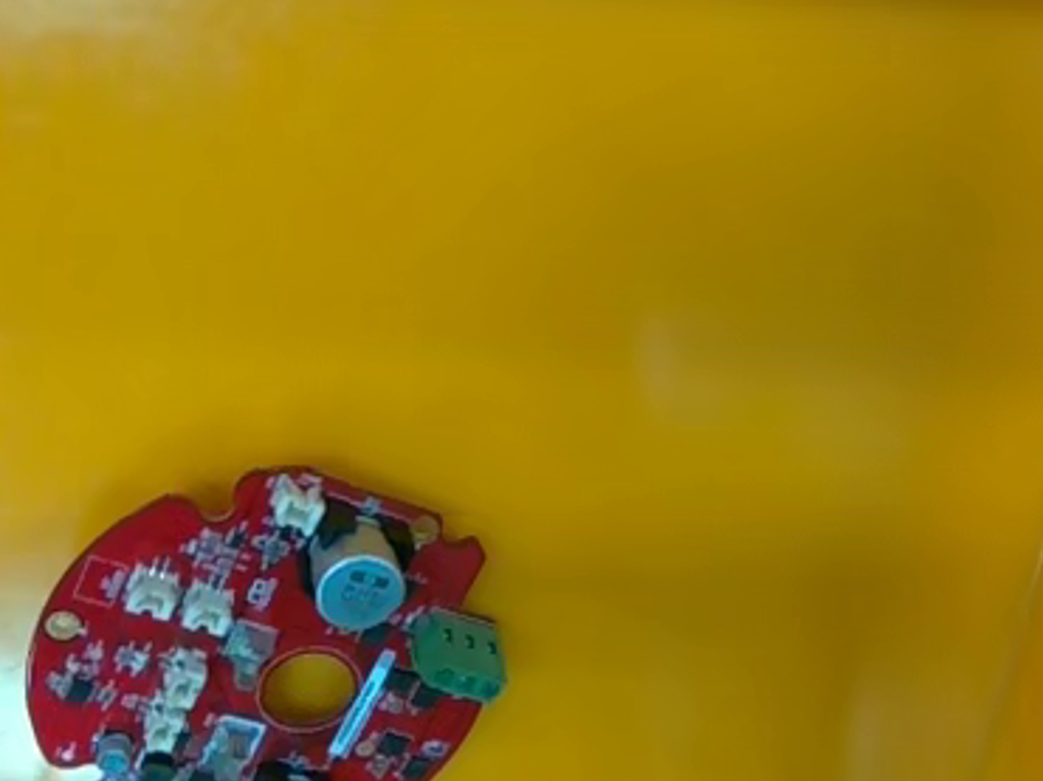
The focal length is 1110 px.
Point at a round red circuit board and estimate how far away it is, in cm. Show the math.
Pixel: (277, 697)
Opposite edges: (31, 722), (460, 604)
Apparent span = sqrt((460 - 31)^2 + (722 - 604)^2) = 445 px
Physical span: about 8.6 cm
Depth = focal length * physical span / apparent span = 1110 * 8.6 / 445 = 21.5 cm
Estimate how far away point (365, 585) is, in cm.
19.5
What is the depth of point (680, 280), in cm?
20.5
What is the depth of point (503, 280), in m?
0.20
